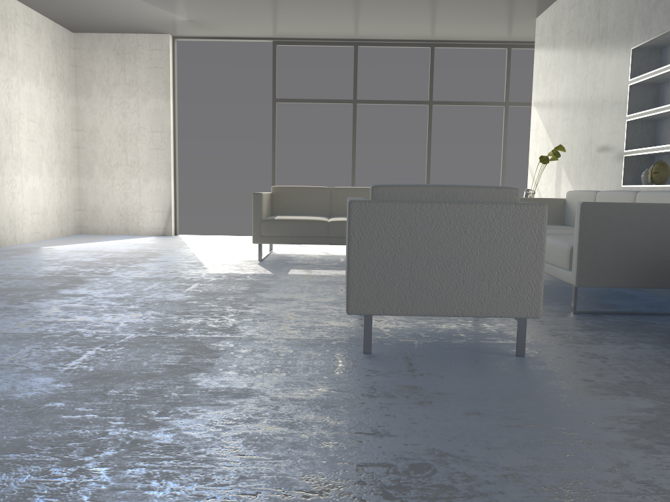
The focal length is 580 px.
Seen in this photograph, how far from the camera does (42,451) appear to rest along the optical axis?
1379 millimetres

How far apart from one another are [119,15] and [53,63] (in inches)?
40.2

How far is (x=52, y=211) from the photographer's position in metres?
6.75

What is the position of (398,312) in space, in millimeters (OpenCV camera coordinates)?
(243, 233, 2214)

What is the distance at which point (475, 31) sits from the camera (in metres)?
6.80

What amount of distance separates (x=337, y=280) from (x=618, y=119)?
2.43 m

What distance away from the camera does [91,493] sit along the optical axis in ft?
3.92

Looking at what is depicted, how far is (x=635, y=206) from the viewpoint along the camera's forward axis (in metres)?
2.94

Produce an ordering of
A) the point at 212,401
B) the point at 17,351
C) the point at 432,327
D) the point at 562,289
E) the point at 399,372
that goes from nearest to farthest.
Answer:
1. the point at 212,401
2. the point at 399,372
3. the point at 17,351
4. the point at 432,327
5. the point at 562,289

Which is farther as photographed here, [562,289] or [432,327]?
[562,289]

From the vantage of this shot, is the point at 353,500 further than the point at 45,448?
No

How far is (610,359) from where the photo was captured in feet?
7.31

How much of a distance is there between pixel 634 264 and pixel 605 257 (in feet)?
0.50

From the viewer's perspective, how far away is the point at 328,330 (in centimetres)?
261

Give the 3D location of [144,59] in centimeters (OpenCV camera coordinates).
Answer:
(-235, -237, 719)

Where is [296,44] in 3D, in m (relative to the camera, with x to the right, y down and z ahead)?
(-0.48, -2.61, 7.30)

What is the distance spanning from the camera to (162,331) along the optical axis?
254cm

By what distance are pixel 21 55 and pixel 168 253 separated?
2.71 metres

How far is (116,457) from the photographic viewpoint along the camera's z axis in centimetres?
136

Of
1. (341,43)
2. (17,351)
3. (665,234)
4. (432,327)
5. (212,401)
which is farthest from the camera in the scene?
(341,43)

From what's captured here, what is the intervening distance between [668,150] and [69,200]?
6.41 meters

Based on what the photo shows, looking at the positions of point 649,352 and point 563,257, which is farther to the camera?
point 563,257

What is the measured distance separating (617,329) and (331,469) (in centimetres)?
196
